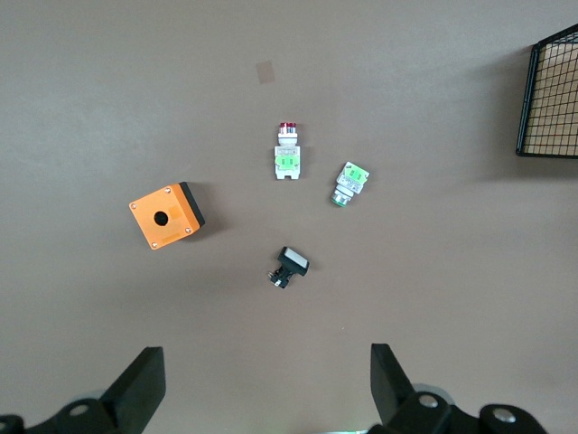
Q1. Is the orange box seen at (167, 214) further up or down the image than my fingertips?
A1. up

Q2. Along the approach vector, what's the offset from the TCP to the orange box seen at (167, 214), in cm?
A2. 34.6

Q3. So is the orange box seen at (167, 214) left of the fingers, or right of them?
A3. left

